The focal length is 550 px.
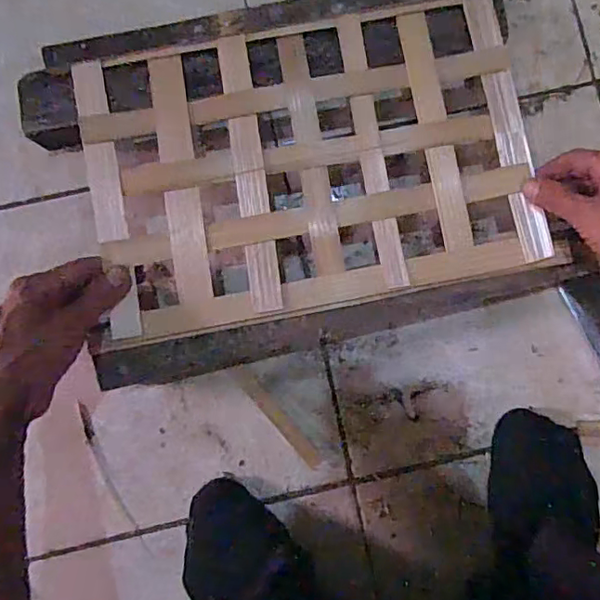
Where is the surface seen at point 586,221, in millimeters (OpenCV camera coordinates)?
(208, -56, 379)

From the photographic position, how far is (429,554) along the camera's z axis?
1.571 feet

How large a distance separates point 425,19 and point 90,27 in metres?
0.31

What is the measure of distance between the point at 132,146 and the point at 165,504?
30.4cm

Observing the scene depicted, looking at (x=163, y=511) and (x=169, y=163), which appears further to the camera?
(x=163, y=511)

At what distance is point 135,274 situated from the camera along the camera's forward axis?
1.466 feet

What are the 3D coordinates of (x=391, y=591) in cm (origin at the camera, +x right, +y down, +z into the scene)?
(7.7, 24.1, 47.6)

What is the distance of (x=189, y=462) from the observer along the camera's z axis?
0.50m

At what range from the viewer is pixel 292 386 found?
498 mm

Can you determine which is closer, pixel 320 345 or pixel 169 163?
pixel 169 163

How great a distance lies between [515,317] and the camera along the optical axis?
0.48 metres

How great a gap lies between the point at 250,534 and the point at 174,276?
0.754 feet

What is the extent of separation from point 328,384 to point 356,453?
0.06 meters

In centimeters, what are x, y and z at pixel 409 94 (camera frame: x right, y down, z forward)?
(8.9, -16.9, 43.2)

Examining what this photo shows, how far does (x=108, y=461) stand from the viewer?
0.51 m

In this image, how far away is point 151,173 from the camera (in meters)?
0.45

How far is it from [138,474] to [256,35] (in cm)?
38.4

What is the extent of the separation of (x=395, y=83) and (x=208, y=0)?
20.2 cm

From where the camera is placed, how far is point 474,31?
16.63 inches

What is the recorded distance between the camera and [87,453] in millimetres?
507
